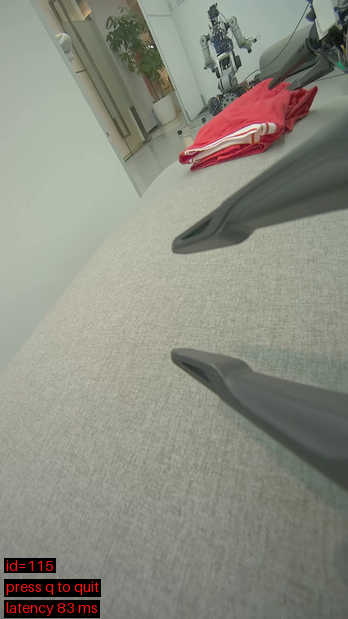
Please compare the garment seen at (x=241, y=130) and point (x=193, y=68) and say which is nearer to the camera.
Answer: The garment seen at (x=241, y=130)
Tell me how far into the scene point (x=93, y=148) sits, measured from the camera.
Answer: ~75.1 cm
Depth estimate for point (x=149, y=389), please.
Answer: ~15.2 cm
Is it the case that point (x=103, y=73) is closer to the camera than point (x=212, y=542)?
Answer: No
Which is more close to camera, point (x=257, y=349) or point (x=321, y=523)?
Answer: Point (x=321, y=523)
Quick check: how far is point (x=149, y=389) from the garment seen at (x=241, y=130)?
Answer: ~39.9 cm
